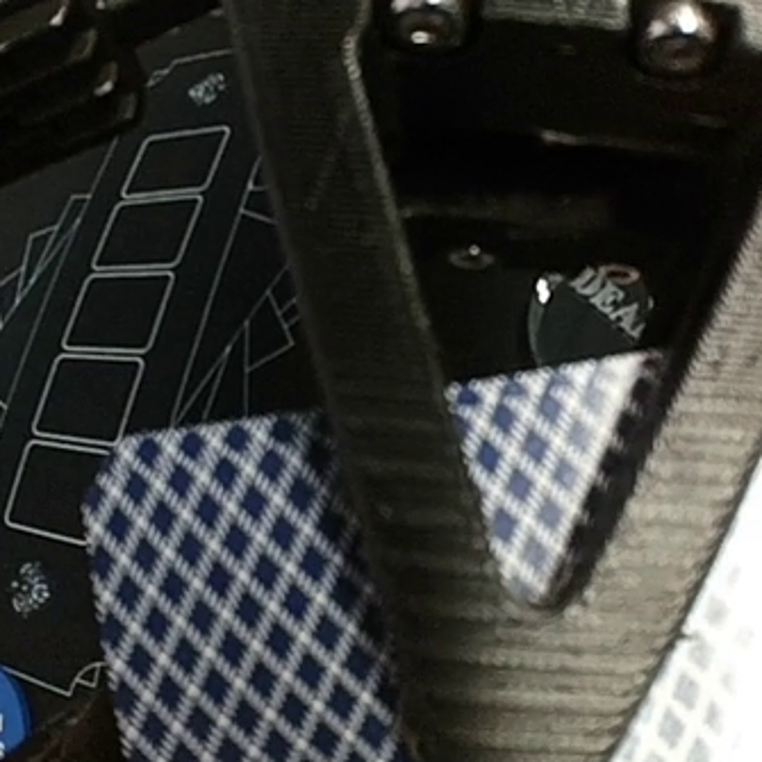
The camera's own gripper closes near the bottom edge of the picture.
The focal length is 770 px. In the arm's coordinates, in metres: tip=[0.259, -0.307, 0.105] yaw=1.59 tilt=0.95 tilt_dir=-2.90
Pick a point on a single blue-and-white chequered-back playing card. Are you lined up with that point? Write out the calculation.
Single blue-and-white chequered-back playing card: pixel (249, 703)
Spot straight below the gripper: (434, 756)
Error right in the picture ~ -0.004 m
Error up in the picture ~ 0.005 m
Picture right, in the arm's axes = (cos(yaw), sin(yaw)) = (cos(1.59), sin(1.59)) = (-0.019, 1.000)
Picture up, in the arm's axes = (-sin(yaw), cos(yaw)) = (-1.000, -0.019)
Move = error right * picture right + error up * picture up = -0.004 * (-0.019, 1.000) + 0.005 * (-1.000, -0.019) = (-0.005, -0.004) m
Goal = tip + move = (0.259, -0.307) + (-0.005, -0.004) = (0.254, -0.311) m
Distance to move = sqrt((-0.005)**2 + (-0.004)**2) = 0.006 m
Lined up (within 0.02 m)? 0.006 < 0.02, so yes
